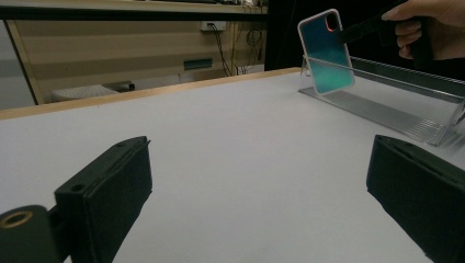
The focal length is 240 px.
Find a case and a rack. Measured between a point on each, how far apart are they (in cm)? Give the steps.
Case: at (327, 52), depth ~ 44.0 cm
Rack: at (384, 112), depth ~ 41.6 cm
Difference across the image ~ 14.6 cm
Depth difference = 44.0 - 41.6 = 2.4 cm
Total distance = sqrt(difference across the image**2 + depth difference**2) = sqrt(14.6**2 + 2.4**2) = 14.8 cm
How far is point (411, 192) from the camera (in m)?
0.076
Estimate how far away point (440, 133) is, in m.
0.342
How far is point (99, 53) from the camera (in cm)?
123.8
